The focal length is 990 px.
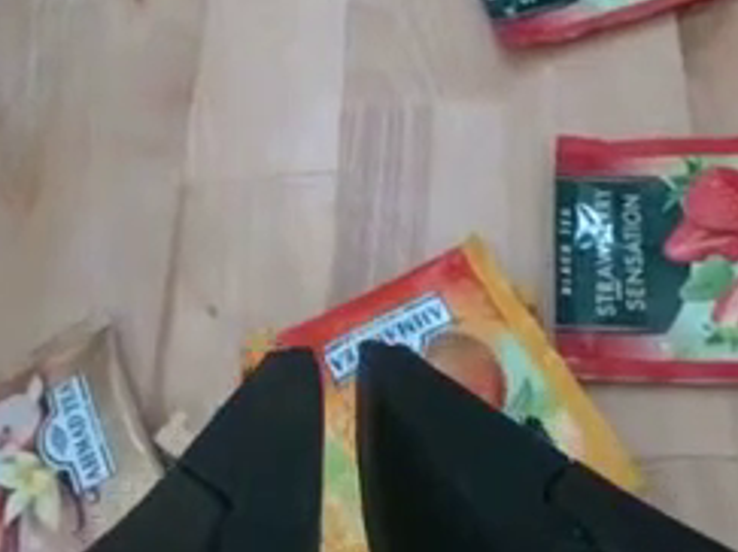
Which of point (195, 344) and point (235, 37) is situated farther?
point (235, 37)

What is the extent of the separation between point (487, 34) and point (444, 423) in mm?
221

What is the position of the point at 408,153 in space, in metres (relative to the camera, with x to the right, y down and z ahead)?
(0.010, -0.034, 0.276)

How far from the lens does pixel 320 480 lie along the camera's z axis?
7.7 centimetres

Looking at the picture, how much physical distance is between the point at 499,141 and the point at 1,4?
0.186 m

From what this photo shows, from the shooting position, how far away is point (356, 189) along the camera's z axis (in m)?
0.274

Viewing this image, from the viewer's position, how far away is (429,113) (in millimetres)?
281

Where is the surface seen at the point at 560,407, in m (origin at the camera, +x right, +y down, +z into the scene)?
(0.041, 0.029, 0.228)

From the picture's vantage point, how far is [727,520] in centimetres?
22.4

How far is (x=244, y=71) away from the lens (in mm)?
299

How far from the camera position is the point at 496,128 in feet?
0.900

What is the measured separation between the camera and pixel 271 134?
287 millimetres

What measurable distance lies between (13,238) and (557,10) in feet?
0.568

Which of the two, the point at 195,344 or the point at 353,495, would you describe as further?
the point at 195,344

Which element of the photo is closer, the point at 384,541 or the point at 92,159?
the point at 384,541

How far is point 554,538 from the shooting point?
6.7 centimetres

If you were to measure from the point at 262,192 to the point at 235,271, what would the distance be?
0.025m

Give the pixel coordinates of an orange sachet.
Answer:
(457, 362)
